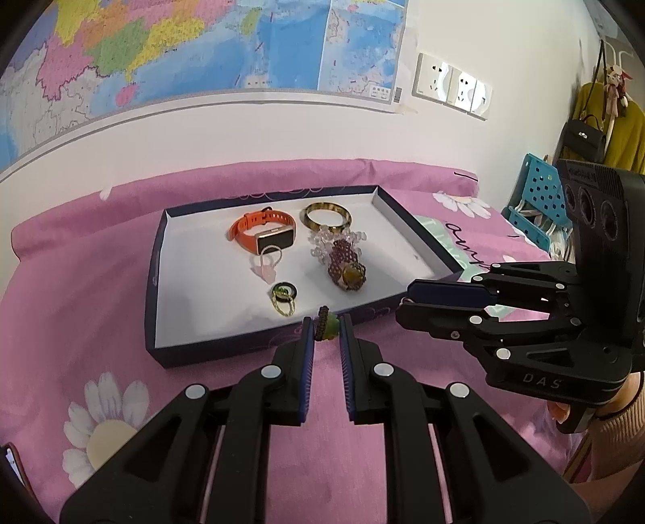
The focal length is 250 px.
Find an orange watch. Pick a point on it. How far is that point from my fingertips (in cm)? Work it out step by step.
Where the fingertips would meet: at (324, 324), depth ≈ 13.1 cm
Orange watch: at (281, 237), depth ≈ 25.0 cm
Ahead = object depth - fingertip depth = 25.0 - 13.1 = 11.9 cm
Right of the fingertips ≈ -4.5 cm
Down from the fingertips ≈ -5.8 cm
Total distance = √(ahead² + right² + down²) = √(11.9² + (-4.5)² + (-5.8)²) = 14.0 cm
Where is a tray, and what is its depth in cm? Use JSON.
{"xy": [209, 308], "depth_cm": 19.4}
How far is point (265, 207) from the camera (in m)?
0.298
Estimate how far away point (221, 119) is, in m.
0.282
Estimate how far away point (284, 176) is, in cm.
35.3
